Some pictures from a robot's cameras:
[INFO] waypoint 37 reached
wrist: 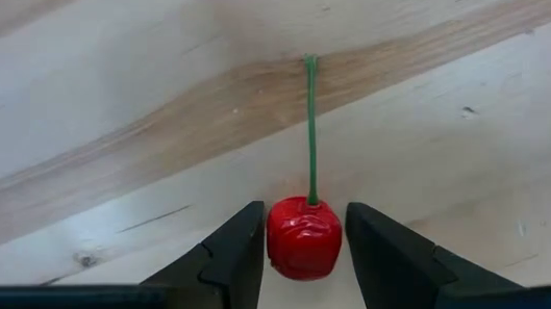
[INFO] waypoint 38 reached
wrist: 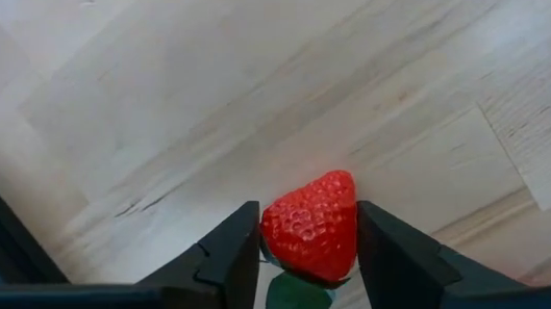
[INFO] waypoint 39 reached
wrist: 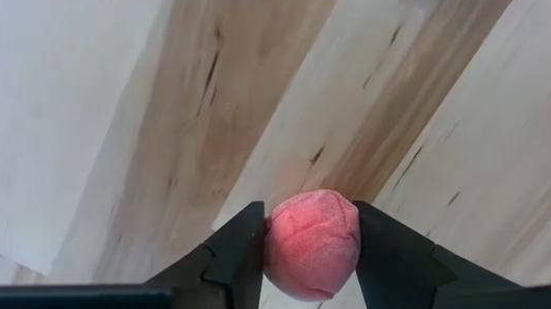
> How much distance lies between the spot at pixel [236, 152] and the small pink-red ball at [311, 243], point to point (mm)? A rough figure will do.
Around 39 millimetres, point to point.
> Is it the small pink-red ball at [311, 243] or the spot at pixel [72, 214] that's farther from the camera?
The spot at pixel [72, 214] is further away.
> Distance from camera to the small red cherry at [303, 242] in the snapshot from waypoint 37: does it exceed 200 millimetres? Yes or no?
No
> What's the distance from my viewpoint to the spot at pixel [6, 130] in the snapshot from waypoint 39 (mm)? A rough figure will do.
About 112 millimetres.
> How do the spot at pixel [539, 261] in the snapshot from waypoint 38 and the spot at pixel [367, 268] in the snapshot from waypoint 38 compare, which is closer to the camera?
That would be the spot at pixel [367, 268] in the snapshot from waypoint 38.
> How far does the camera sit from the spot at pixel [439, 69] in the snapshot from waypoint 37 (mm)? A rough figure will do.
Maybe 96 millimetres.
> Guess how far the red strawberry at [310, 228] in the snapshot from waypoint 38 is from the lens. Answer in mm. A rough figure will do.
Its depth is about 97 millimetres.
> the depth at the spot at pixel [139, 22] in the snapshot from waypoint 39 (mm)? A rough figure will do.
Depth: 100 millimetres.
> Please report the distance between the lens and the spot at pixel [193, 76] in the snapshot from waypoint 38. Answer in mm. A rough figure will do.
The spot at pixel [193, 76] in the snapshot from waypoint 38 sits about 117 millimetres away.
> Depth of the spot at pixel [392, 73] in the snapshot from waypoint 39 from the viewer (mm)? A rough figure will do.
The spot at pixel [392, 73] in the snapshot from waypoint 39 sits about 102 millimetres away.
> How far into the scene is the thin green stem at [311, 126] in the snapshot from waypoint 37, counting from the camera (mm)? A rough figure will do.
It's 103 millimetres away.
